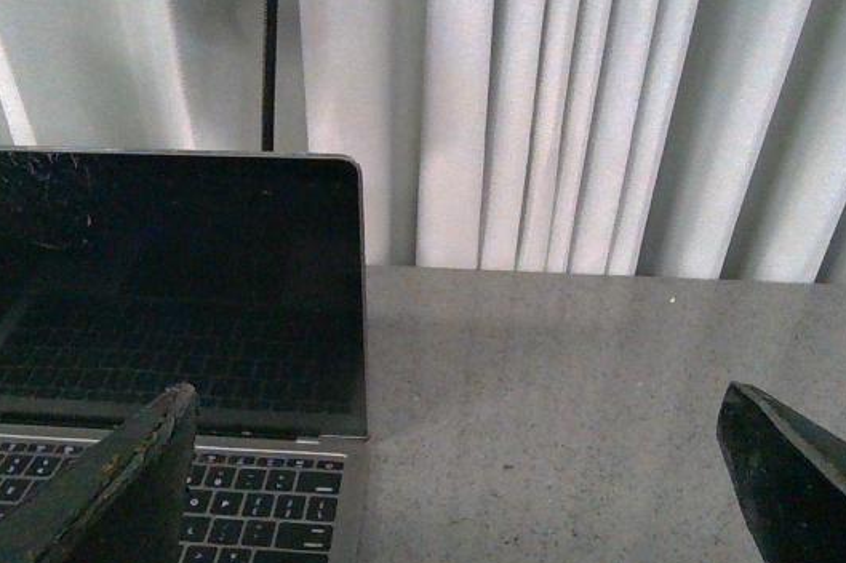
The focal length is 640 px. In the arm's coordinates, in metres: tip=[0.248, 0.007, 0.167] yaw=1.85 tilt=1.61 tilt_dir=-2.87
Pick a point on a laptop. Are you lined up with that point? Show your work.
Laptop: at (168, 277)
Where the gripper would land if it went straight down: below the image
Offset right in the image ≈ -0.136 m
Offset up in the image ≈ 0.230 m
Image right, in the arm's axes = (cos(yaw), sin(yaw)) = (cos(1.85), sin(1.85)) = (-0.276, 0.961)
Image up, in the arm's axes = (-sin(yaw), cos(yaw)) = (-0.961, -0.276)
Move = offset right × image right + offset up × image up = -0.136 × (-0.276, 0.961) + 0.230 × (-0.961, -0.276) = (-0.183, -0.194) m
Goal = tip + move = (0.248, 0.007) + (-0.183, -0.194) = (0.065, -0.187) m
Length of the move = √((-0.183)² + (-0.194)²) = 0.267 m
Lined up (within 0.02 m)? 0.267 ≥ 0.02, so no
